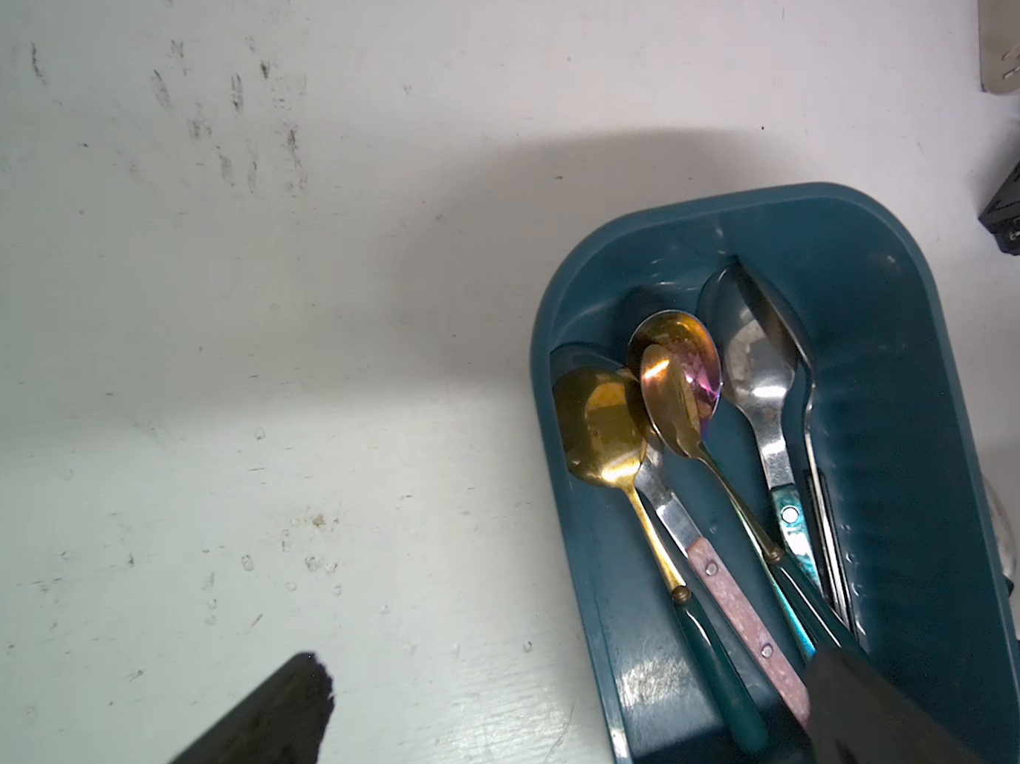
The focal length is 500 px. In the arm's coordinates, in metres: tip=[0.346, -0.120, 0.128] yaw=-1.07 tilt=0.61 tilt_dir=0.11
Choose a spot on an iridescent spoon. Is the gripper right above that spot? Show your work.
Iridescent spoon: at (683, 384)
Spot straight below the gripper: (499, 544)
Gap right in the picture ≈ 0.072 m
Gap up in the picture ≈ 0.063 m
Picture right, in the arm's axes = (cos(yaw), sin(yaw)) = (cos(-1.07), sin(-1.07)) = (0.480, -0.877)
Picture up, in the arm's axes = (-sin(yaw), cos(yaw)) = (0.877, 0.480)
Move = gap right × picture right + gap up × picture up = 0.072 × (0.480, -0.877) + 0.063 × (0.877, 0.480) = (0.090, -0.033) m
Target = tip + move = (0.346, -0.120) + (0.090, -0.033) = (0.436, -0.153) m
Distance to move = √(0.090² + (-0.033)²) = 0.096 m
Lined up (within 0.02 m)? 0.096 ≥ 0.02, so no
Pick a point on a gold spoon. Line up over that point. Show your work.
Gold spoon: at (598, 427)
Spot straight below the gripper: (499, 544)
Gap right in the picture ≈ 0.038 m
Gap up in the picture ≈ 0.046 m
Picture right, in the arm's axes = (cos(yaw), sin(yaw)) = (cos(-1.07), sin(-1.07)) = (0.480, -0.877)
Picture up, in the arm's axes = (-sin(yaw), cos(yaw)) = (0.877, 0.480)
Move = gap right × picture right + gap up × picture up = 0.038 × (0.480, -0.877) + 0.046 × (0.877, 0.480) = (0.059, -0.011) m
Target = tip + move = (0.346, -0.120) + (0.059, -0.011) = (0.405, -0.131) m
Distance to move = √(0.059² + (-0.011)²) = 0.060 m
Already lined up (within 0.02 m)? 0.060 ≥ 0.02, so no
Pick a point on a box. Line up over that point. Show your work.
Box: at (895, 414)
Spot straight below the gripper: (499, 544)
Gap right in the picture ≈ 0.167 m
Gap up in the picture ≈ 0.052 m
Picture right, in the arm's axes = (cos(yaw), sin(yaw)) = (cos(-1.07), sin(-1.07)) = (0.480, -0.877)
Picture up, in the arm's axes = (-sin(yaw), cos(yaw)) = (0.877, 0.480)
Move = gap right × picture right + gap up × picture up = 0.167 × (0.480, -0.877) + 0.052 × (0.877, 0.480) = (0.126, -0.121) m
Target = tip + move = (0.346, -0.120) + (0.126, -0.121) = (0.472, -0.241) m
Distance to move = √(0.126² + (-0.121)²) = 0.175 m
Already lined up (within 0.02 m)? 0.175 ≥ 0.02, so no
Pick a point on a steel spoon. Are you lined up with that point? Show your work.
Steel spoon: at (755, 359)
Spot straight below the gripper: (499, 544)
Gap right in the picture ≈ 0.111 m
Gap up in the picture ≈ 0.075 m
Picture right, in the arm's axes = (cos(yaw), sin(yaw)) = (cos(-1.07), sin(-1.07)) = (0.480, -0.877)
Picture up, in the arm's axes = (-sin(yaw), cos(yaw)) = (0.877, 0.480)
Move = gap right × picture right + gap up × picture up = 0.111 × (0.480, -0.877) + 0.075 × (0.877, 0.480) = (0.119, -0.061) m
Target = tip + move = (0.346, -0.120) + (0.119, -0.061) = (0.465, -0.181) m
Distance to move = √(0.119² + (-0.061)²) = 0.134 m
Lined up (within 0.02 m)? 0.134 ≥ 0.02, so no
